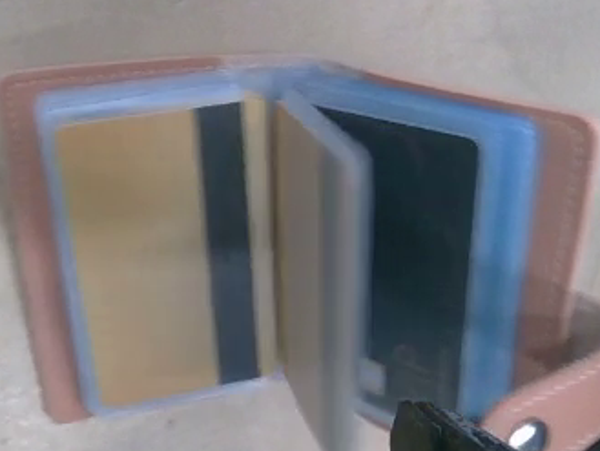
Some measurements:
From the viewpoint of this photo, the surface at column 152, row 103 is 204 mm away.
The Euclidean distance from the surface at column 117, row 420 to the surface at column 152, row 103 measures 102 mm.
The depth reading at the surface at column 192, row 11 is 240 mm.
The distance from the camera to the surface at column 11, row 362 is 220 mm.
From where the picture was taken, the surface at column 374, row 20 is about 280 mm away.
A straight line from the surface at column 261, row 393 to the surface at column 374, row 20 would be 135 mm long.
